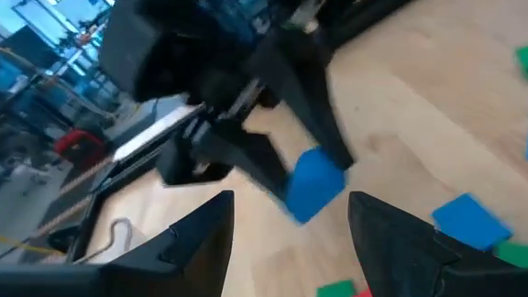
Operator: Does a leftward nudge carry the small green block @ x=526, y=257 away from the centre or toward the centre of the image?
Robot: Toward the centre.
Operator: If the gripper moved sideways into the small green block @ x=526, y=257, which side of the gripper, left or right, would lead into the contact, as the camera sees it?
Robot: Right.
